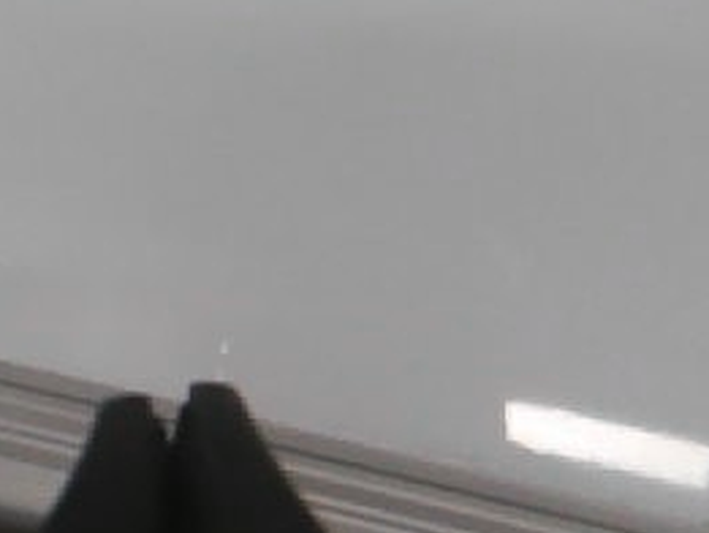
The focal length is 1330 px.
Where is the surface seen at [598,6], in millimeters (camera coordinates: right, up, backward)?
(46, 49, -256)

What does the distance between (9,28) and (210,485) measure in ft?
0.59

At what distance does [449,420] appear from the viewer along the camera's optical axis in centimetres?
24.1

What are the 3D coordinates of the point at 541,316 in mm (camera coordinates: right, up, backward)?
(32, -8, -242)

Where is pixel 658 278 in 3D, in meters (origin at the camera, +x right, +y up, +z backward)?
(0.053, -0.002, -0.245)

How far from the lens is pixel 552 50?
0.25 m

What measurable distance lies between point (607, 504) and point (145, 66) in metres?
0.11

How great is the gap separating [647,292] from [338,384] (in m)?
0.06

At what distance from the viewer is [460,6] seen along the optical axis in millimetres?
256

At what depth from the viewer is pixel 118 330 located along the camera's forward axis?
24.4 centimetres

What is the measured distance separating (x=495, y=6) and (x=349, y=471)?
92 mm

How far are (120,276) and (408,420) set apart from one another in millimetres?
58

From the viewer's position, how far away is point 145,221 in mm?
246

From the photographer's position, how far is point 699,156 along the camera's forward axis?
25.0cm

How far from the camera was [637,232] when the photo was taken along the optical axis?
24.6 centimetres

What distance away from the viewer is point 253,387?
24.2 cm

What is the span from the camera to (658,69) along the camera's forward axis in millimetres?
253
